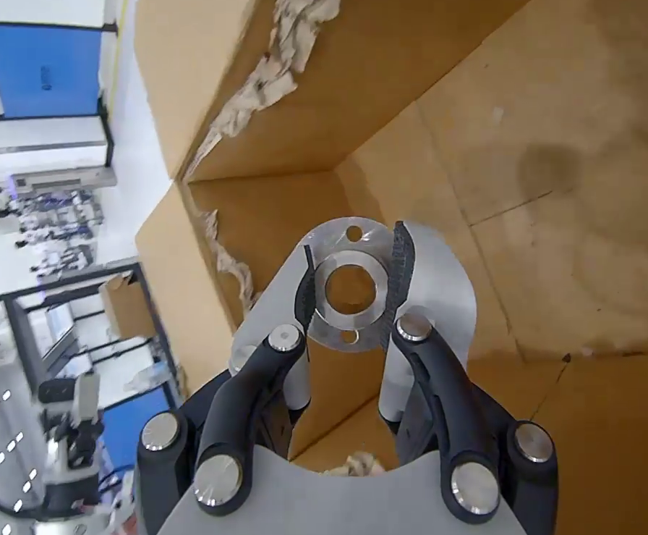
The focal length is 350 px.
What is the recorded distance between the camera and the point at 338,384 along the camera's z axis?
29.8 cm

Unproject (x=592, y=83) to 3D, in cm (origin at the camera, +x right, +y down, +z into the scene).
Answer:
(15.1, -10.4, 16.8)

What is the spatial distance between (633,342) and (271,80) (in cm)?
26.0

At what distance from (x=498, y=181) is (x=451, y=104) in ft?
0.22

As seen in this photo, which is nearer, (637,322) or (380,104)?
(637,322)

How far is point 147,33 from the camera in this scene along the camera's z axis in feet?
0.79

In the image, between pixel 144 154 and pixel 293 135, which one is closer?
pixel 293 135

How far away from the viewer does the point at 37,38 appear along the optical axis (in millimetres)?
2705

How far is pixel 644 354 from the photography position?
0.599 feet

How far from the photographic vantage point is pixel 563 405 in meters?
0.19

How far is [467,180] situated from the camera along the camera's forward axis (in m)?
0.25

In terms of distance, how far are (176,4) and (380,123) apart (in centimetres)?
16.2

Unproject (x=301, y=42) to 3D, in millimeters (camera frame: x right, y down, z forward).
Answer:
(-13, -107, 158)

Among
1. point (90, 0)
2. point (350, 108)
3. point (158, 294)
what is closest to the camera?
point (350, 108)

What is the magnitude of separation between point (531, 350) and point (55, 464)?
0.47 meters

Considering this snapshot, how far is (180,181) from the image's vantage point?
279mm

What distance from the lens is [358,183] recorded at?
33.7 centimetres
